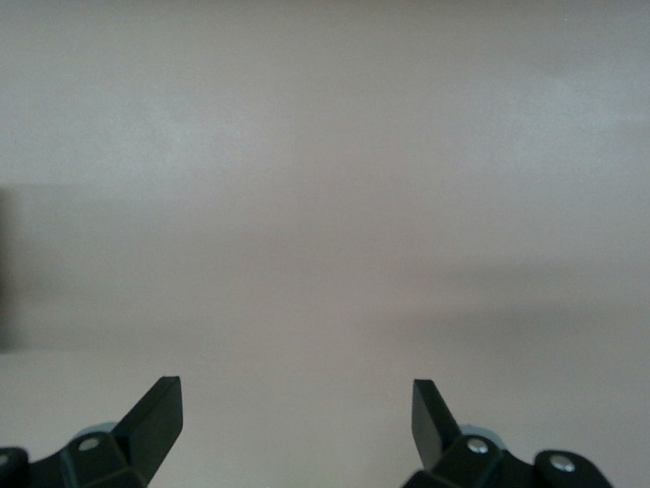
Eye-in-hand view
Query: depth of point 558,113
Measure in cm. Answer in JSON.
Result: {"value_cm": 52.9}
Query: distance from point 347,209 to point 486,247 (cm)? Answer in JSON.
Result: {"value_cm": 20.6}
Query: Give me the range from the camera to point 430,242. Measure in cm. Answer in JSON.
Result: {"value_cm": 56.0}
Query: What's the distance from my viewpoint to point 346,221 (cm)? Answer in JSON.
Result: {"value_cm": 55.8}
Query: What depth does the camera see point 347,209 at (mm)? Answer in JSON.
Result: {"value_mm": 555}
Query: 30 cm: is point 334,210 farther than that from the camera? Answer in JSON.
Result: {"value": true}
